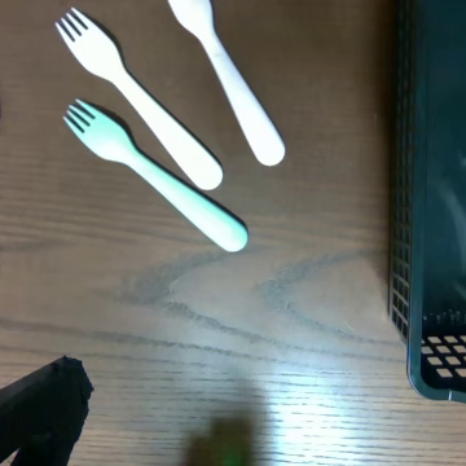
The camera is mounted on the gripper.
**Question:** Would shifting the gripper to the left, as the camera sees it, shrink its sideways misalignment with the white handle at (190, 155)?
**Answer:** yes

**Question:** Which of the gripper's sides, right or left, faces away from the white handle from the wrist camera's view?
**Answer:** right

